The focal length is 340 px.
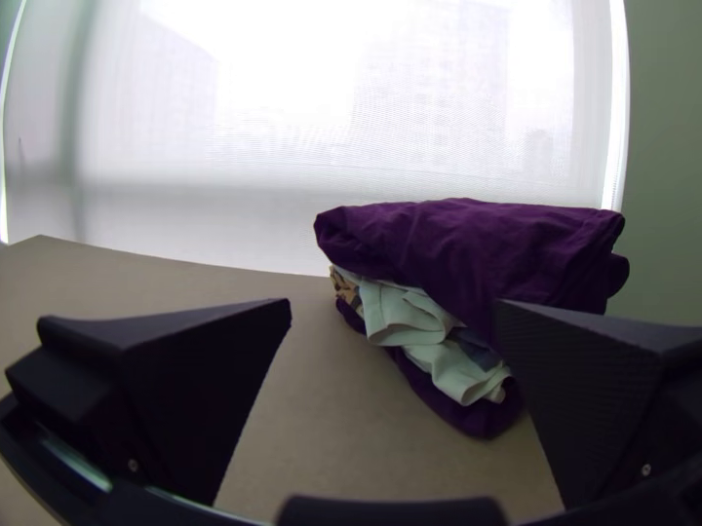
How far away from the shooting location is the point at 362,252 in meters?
0.343

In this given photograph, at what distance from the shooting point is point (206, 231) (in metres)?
0.669

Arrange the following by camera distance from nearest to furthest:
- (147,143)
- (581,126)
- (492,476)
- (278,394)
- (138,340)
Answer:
(138,340), (492,476), (278,394), (581,126), (147,143)

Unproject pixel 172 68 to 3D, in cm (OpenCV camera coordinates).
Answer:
(-40.6, -39.8, 55.9)

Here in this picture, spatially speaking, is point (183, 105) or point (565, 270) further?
point (183, 105)

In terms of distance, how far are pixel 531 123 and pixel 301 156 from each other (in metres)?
0.466

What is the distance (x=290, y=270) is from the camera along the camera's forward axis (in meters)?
0.677

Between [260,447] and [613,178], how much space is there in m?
0.806

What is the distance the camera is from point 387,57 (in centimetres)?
53.8

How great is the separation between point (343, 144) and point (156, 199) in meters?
0.442

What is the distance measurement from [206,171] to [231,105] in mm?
144

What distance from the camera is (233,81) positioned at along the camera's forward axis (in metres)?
0.567

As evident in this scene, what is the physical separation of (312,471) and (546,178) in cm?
66.6

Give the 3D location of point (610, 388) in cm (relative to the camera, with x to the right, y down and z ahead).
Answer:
(4.7, 2.5, 4.5)

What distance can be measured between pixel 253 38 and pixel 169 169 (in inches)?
12.81

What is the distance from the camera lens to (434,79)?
54.6 centimetres

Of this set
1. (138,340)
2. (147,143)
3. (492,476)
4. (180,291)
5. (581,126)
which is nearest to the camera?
(138,340)

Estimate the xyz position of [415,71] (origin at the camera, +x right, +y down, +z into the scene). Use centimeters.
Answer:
(11.4, -35.6, 54.3)

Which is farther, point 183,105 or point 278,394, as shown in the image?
point 183,105

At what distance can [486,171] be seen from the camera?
1.967 ft

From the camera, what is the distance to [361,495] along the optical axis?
0.187 m

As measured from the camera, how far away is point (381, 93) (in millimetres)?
563

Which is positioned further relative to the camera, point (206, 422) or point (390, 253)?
point (390, 253)
